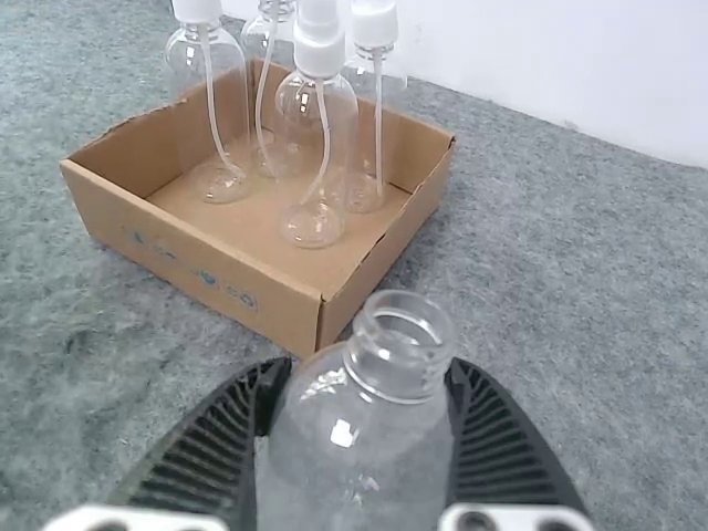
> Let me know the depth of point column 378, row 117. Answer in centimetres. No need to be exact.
29
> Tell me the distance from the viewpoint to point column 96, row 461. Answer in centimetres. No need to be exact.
21
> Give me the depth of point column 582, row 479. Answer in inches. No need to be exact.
9
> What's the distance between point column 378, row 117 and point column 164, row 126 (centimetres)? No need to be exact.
13
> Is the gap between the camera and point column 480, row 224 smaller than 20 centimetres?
No
